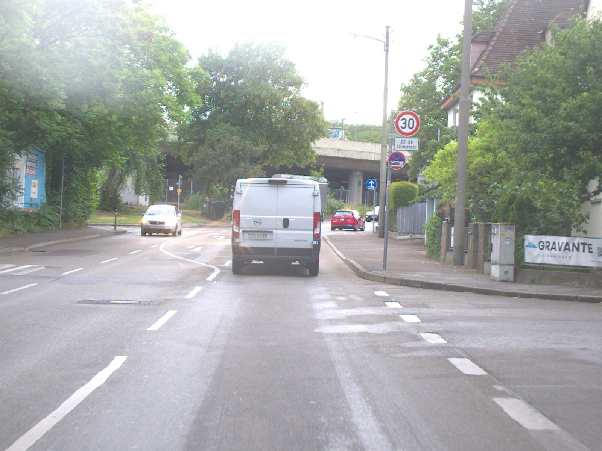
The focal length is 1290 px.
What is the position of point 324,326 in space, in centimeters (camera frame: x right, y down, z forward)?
(32, 137, 1750)

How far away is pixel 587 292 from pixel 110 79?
24746 millimetres

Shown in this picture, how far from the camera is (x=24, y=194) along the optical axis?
144ft

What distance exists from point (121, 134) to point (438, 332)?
36.3 m

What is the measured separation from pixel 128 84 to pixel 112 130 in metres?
4.94

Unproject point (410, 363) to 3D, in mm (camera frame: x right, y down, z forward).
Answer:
(1144, 1435, 13522)

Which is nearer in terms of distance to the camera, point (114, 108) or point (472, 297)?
point (472, 297)

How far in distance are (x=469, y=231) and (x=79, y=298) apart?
46.9 ft

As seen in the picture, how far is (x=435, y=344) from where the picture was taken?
50.8 feet

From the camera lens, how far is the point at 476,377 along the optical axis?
40.3 feet

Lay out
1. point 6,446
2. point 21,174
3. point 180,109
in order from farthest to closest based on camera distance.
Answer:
point 180,109 → point 21,174 → point 6,446

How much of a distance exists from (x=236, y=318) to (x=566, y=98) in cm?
984

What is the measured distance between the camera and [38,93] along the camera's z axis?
128 feet

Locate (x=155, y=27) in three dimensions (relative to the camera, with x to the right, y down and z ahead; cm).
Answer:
(-601, -814, 5327)

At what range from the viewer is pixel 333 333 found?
16.7 meters

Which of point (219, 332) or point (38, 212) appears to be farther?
point (38, 212)

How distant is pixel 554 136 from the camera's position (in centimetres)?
2586

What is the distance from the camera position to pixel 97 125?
54114mm

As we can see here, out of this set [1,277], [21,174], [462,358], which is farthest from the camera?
[21,174]

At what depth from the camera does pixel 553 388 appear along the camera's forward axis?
11531mm

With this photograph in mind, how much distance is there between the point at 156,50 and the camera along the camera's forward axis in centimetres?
4487

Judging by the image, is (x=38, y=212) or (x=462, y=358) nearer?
(x=462, y=358)

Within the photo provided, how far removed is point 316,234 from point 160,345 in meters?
14.0
